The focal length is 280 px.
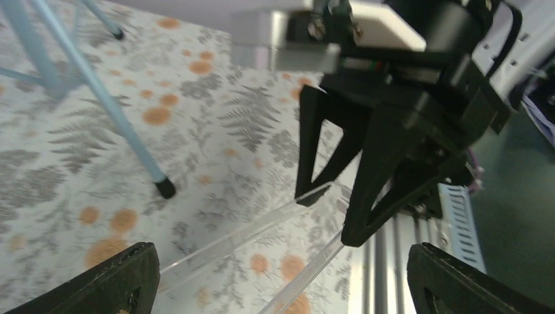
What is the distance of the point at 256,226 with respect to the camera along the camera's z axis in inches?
13.46

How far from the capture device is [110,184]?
0.349 m

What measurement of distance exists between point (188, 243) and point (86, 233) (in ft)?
0.363

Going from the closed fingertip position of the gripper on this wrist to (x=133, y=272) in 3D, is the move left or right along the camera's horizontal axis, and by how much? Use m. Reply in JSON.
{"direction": "left", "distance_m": 0.043}

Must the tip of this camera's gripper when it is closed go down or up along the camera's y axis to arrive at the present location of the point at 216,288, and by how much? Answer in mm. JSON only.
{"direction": "down", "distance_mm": 103}

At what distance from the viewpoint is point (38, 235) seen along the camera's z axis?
0.980ft

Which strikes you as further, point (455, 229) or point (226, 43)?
point (226, 43)

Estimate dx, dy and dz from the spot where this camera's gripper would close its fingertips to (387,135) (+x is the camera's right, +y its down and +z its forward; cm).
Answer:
(4.8, -4.4, 3.4)

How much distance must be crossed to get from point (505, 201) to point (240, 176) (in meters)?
0.408

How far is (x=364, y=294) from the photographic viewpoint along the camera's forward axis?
314 millimetres

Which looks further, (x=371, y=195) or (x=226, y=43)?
(x=226, y=43)

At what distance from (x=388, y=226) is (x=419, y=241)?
43mm

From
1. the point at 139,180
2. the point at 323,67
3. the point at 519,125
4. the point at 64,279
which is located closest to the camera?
the point at 323,67

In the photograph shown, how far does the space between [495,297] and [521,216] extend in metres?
0.484

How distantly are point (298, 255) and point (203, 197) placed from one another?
0.137 m

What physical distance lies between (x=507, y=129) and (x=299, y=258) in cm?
51.2

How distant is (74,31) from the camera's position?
536 mm

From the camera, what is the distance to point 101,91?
0.285m

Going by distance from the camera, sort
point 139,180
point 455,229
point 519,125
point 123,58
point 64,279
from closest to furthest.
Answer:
1. point 64,279
2. point 139,180
3. point 455,229
4. point 123,58
5. point 519,125

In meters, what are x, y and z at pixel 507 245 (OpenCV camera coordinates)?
(0.312, 0.122, 0.381)

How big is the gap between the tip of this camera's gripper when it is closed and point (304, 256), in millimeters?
252

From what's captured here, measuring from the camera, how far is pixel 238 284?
300 millimetres

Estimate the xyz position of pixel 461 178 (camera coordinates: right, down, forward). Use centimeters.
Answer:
(28.9, 3.5, 44.5)

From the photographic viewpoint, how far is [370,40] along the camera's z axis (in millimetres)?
127

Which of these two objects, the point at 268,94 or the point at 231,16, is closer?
the point at 268,94

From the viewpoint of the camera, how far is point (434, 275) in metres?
0.078

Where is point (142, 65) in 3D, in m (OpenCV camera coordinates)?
(-0.245, -0.164, 0.505)
